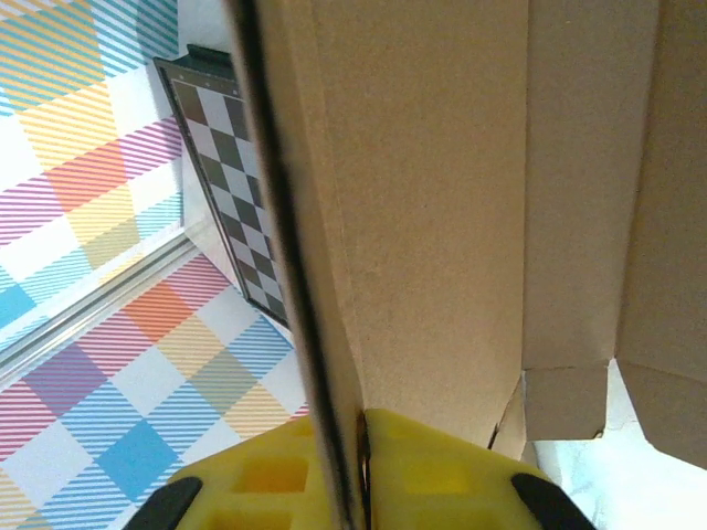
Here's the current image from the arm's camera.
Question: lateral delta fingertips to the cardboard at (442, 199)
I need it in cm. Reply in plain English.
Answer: Seen from the wrist camera, the cardboard at (442, 199) is offset from the fingertips by 2.8 cm right.

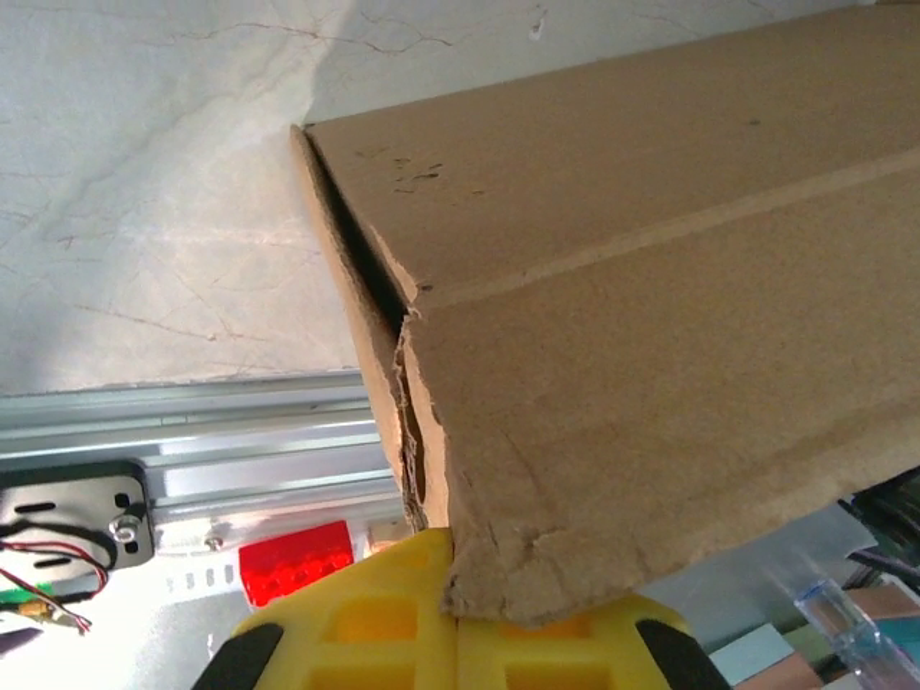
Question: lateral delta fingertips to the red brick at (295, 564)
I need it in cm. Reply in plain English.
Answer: Seen from the wrist camera, the red brick at (295, 564) is offset from the fingertips by 9.1 cm left.

